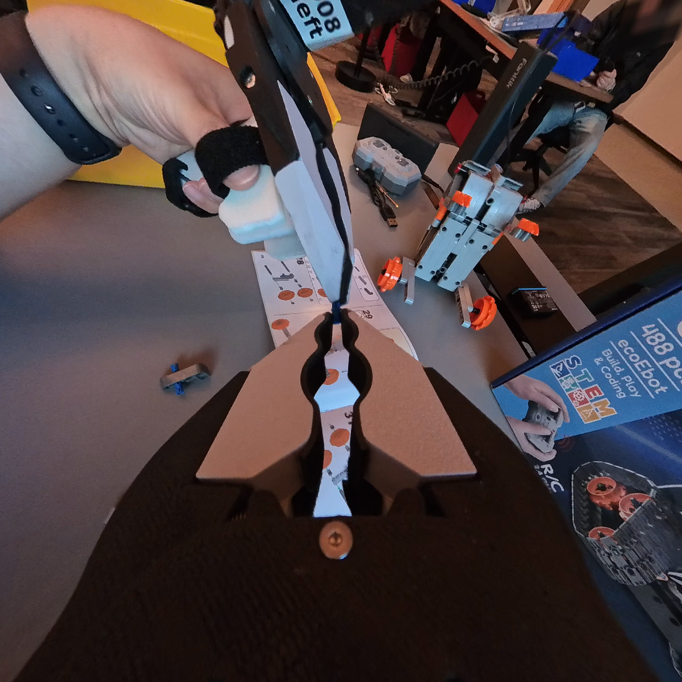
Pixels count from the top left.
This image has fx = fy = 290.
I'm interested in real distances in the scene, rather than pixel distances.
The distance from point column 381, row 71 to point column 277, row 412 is four hundred seven centimetres.
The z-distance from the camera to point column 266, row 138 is thirteen centimetres.
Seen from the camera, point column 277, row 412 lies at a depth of eight centimetres.
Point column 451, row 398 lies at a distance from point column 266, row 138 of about thirteen centimetres.
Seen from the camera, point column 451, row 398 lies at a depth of eight centimetres.
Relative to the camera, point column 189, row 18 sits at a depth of thirty-three centimetres.
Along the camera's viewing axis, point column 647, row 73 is one hundred seventy-two centimetres out.
